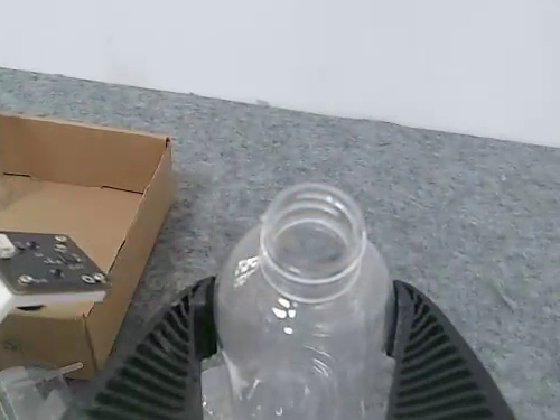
Relative to the camera, the spot at (217, 168) sits at a depth of 426 millimetres.
In this photo, of the spot at (134, 355) and the spot at (345, 162), the more distant one is the spot at (345, 162).
In camera coordinates, the spot at (490, 175) has a depth of 459 millimetres.
From where the picture was taken, the spot at (453, 138) is about 504 millimetres away.
The actual distance between the spot at (268, 90) and the spot at (345, 162) is close to 117 millimetres.
The Euclidean distance from the spot at (217, 168) to the spot at (490, 175) measures 250 millimetres.
